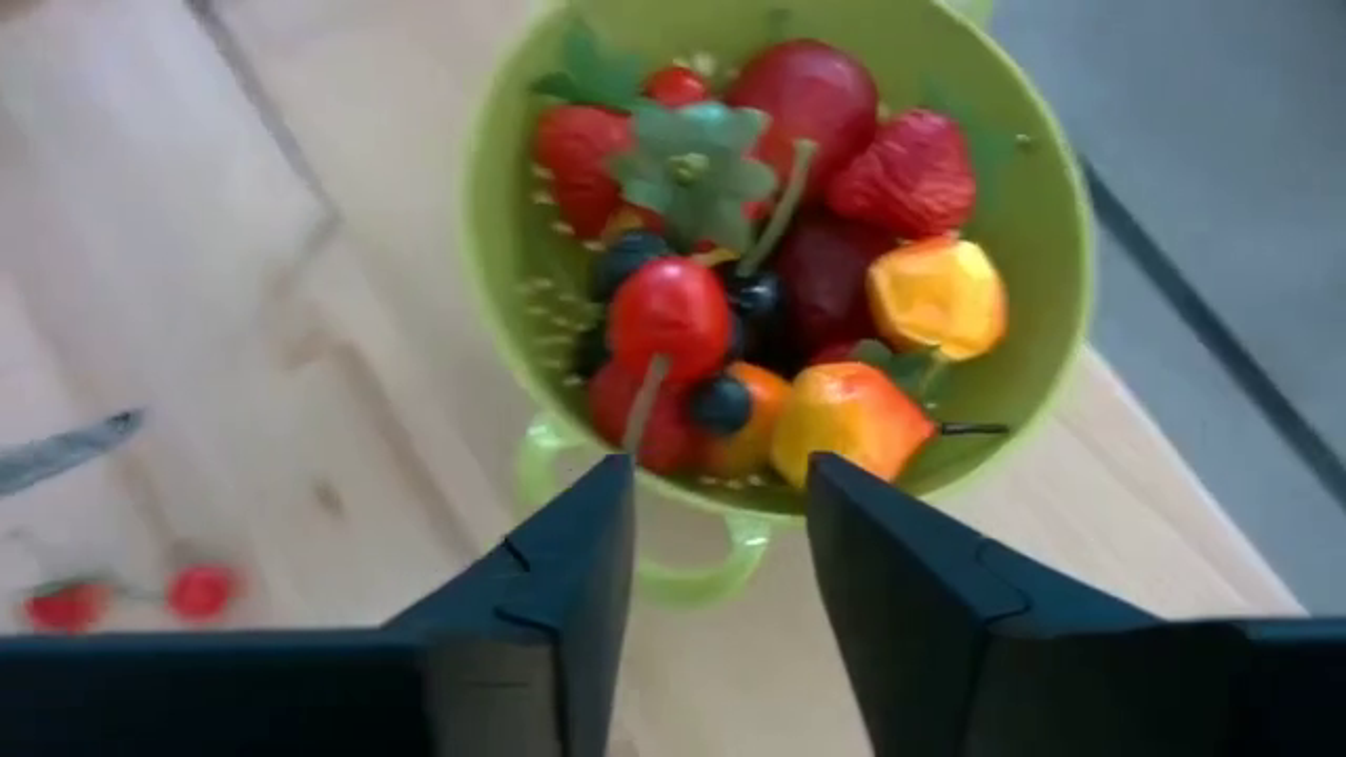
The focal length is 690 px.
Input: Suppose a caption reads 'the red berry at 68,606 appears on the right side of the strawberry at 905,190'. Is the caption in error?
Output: yes
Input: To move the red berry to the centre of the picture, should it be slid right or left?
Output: right
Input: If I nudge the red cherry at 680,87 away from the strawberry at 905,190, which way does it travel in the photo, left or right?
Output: left
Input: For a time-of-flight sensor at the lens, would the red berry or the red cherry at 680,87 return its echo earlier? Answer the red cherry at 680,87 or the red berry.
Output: the red cherry
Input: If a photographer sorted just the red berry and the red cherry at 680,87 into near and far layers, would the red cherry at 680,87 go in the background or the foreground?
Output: the foreground
